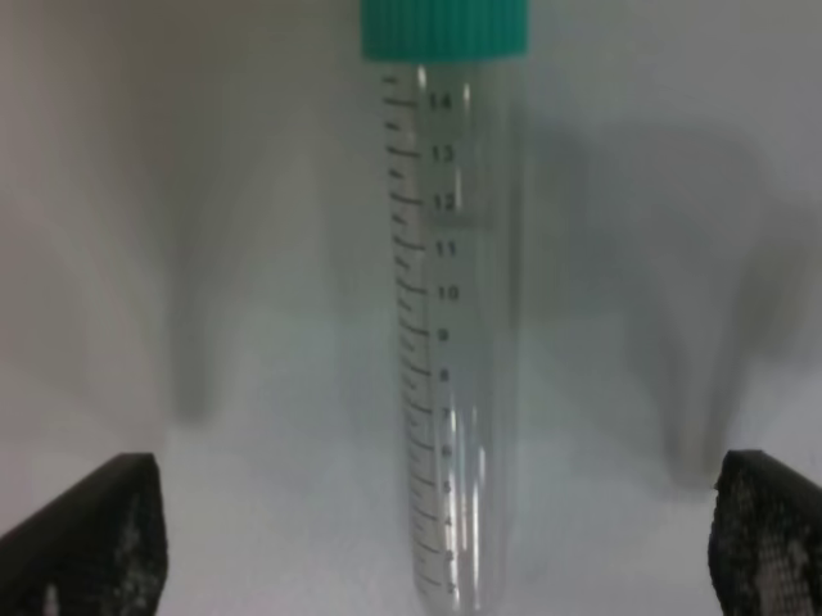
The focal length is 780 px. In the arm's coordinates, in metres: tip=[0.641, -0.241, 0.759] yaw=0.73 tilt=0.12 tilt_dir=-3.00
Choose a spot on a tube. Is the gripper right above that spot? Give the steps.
Tube: at (450, 334)
Where the gripper would land: (437, 423)
Gap right in the picture ~ 0.001 m
Gap up in the picture ~ 0.018 m
Picture right, in the arm's axes = (cos(yaw), sin(yaw)) = (cos(0.73), sin(0.73)) = (0.745, 0.667)
Picture up, in the arm's axes = (-sin(yaw), cos(yaw)) = (-0.667, 0.745)
Move = gap right * picture right + gap up * picture up = 0.001 * (0.745, 0.667) + 0.018 * (-0.667, 0.745) = (-0.011, 0.014) m
New position = tip + move = (0.641, -0.241) + (-0.011, 0.014) = (0.630, -0.227) m
Distance to move = sqrt((-0.011)**2 + 0.014**2) = 0.018 m
Lined up (within 0.02 m)? 0.018 < 0.02, so yes
